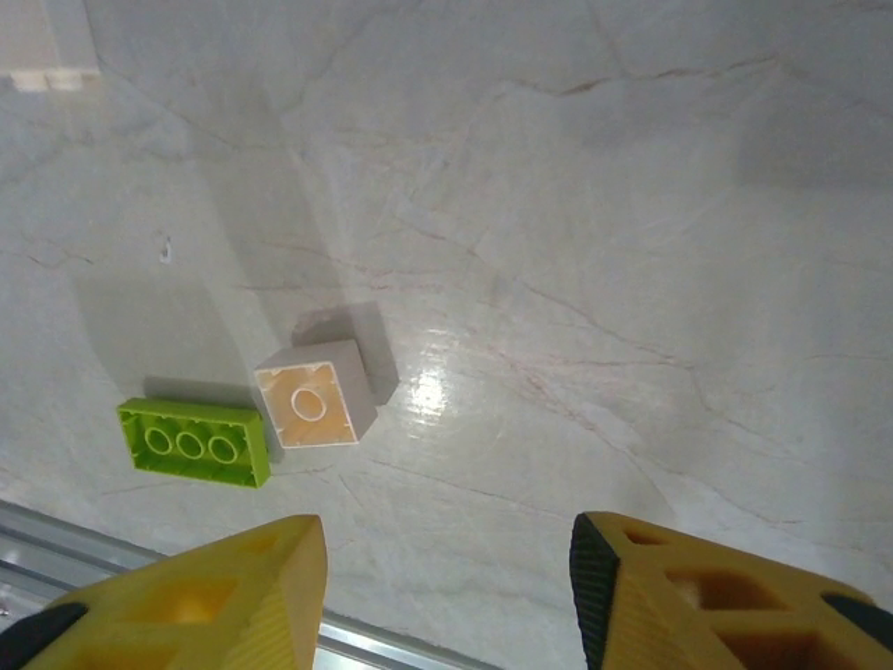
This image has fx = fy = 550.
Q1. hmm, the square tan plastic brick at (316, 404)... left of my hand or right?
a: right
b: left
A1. b

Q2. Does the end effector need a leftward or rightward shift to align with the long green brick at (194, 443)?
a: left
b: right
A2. a

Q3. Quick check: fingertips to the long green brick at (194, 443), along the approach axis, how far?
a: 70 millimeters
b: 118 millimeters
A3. b

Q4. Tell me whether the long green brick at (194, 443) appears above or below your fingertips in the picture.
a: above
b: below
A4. a

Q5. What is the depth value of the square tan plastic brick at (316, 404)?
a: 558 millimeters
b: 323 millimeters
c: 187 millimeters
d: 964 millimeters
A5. c

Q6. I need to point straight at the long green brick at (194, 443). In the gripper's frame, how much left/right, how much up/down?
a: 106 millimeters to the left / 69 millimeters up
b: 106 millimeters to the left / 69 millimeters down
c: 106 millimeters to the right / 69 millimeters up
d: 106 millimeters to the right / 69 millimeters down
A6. b

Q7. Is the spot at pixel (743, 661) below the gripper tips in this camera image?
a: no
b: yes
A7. b

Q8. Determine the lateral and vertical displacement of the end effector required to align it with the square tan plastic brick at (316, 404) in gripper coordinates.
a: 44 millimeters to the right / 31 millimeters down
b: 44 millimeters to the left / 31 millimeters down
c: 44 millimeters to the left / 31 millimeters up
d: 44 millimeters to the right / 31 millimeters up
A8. b

